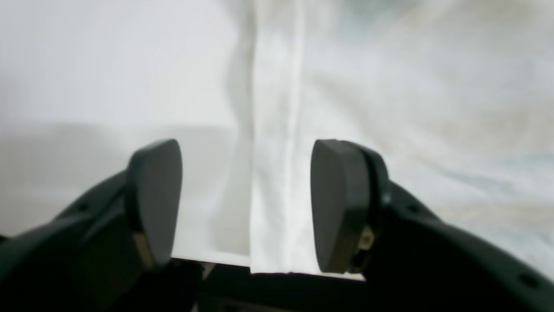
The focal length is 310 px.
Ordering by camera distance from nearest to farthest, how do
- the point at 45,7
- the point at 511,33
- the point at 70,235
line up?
the point at 70,235, the point at 511,33, the point at 45,7

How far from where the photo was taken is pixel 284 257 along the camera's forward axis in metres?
0.17

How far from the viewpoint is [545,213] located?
13.4 cm

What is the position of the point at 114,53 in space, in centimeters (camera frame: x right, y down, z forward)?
(-9.1, -5.7, 17.0)

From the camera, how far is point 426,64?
132 mm

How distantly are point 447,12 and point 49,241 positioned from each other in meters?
0.15

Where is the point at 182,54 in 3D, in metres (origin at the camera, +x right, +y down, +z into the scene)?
(-0.049, -0.052, 0.160)

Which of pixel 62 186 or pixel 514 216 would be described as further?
pixel 62 186

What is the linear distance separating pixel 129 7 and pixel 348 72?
117mm

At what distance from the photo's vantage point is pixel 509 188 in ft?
0.44

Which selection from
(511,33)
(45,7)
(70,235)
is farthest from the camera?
(45,7)

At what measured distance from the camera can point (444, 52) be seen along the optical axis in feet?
0.43

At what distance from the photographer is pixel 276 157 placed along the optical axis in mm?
159

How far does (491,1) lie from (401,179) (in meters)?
0.07

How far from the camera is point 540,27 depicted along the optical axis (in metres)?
0.12

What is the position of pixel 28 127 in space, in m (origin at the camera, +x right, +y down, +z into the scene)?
(-0.169, -0.019, 0.198)

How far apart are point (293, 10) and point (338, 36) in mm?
23

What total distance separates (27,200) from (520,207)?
302mm

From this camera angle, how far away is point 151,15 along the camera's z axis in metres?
0.16

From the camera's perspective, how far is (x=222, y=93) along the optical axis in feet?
0.52

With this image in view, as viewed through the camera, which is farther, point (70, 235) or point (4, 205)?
point (4, 205)

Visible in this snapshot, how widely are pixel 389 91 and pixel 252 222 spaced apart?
95 millimetres
